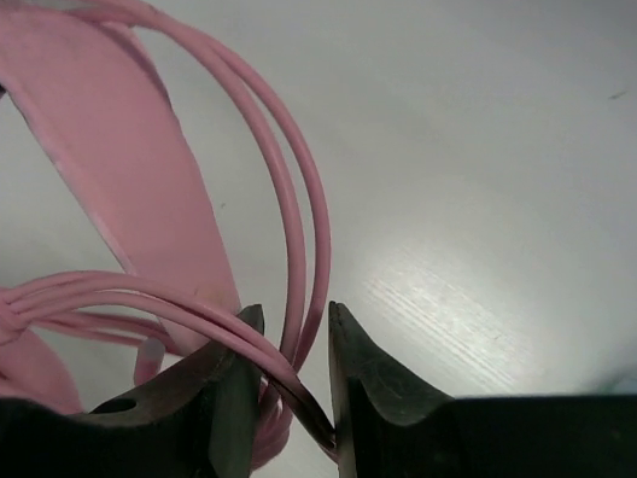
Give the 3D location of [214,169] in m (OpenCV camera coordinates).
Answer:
(-0.089, -0.059, 0.407)

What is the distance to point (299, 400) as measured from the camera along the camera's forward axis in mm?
127

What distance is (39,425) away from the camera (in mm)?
35

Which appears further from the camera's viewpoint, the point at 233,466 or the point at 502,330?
the point at 502,330

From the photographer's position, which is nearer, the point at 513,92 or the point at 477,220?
the point at 477,220

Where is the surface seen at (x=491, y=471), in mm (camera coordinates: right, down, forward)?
(11, 15, 30)

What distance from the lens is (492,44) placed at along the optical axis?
45.8cm

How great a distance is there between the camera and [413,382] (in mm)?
86

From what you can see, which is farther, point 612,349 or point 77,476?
point 612,349

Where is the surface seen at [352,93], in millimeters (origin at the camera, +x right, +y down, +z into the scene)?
(31, -131, 435)

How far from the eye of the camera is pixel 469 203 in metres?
0.410

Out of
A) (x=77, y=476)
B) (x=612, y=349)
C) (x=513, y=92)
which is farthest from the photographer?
(x=513, y=92)

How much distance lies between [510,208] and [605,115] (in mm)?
136

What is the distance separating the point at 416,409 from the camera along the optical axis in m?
0.070

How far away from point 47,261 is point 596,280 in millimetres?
449

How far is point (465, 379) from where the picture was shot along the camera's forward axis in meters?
0.366

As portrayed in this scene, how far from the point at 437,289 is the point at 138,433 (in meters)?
0.361

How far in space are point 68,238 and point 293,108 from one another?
0.220 metres

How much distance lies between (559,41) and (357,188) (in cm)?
25.3

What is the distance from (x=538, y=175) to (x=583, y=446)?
0.433 meters

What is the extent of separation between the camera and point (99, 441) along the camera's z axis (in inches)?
1.66

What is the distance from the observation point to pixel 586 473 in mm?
30

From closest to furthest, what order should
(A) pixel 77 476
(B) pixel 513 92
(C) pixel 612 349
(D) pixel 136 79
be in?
(A) pixel 77 476
(D) pixel 136 79
(C) pixel 612 349
(B) pixel 513 92
